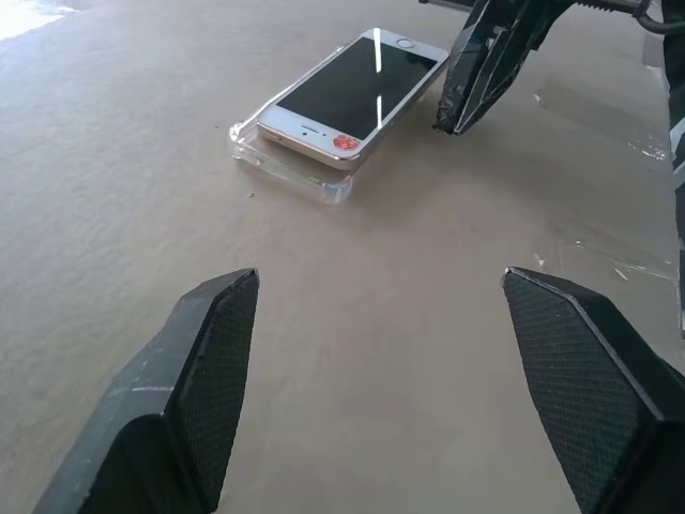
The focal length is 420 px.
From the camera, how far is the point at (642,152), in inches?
10 inches

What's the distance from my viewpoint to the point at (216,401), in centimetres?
7 centimetres

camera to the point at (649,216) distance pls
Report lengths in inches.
9 inches

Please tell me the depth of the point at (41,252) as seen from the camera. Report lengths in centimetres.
14 centimetres

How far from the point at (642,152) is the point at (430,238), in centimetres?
18 centimetres

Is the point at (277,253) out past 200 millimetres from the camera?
No

